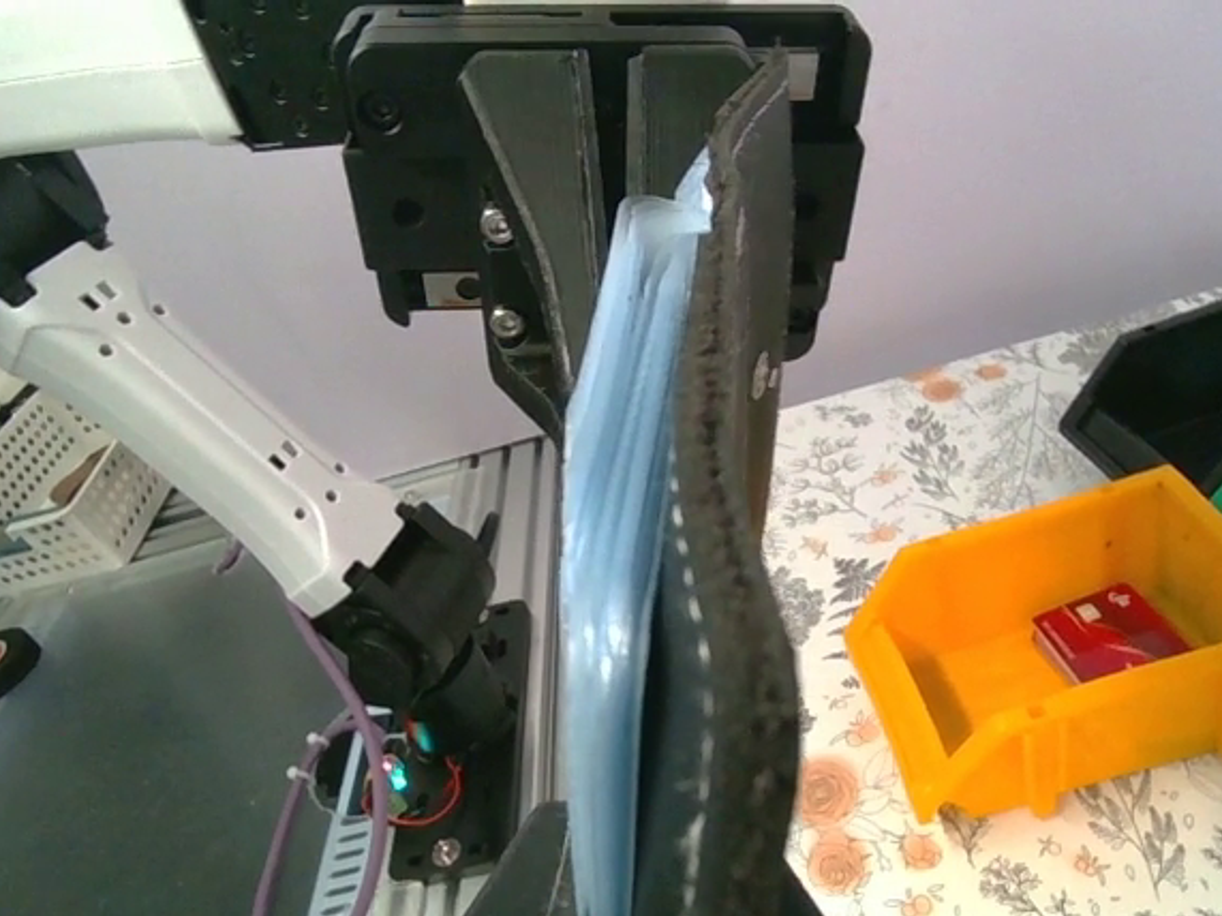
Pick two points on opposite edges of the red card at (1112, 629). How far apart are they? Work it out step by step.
Physical size ≈ 5.9 cm
Endpoints: (1047, 652), (1159, 614)
Size in the image = sqrt((1159 - 1047)^2 + (652 - 614)^2) = 118 px
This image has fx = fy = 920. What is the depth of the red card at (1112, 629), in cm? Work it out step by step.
Depth = focal length * physical size / size in the image = 920 * 5.9 / 118 = 46.0 cm
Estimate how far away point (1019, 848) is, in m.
0.412
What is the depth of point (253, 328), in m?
0.727
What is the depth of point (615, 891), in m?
0.068
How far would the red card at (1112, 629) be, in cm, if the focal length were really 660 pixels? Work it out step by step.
Depth = focal length * physical size / size in the image = 660 * 5.9 / 118 = 33.0 cm
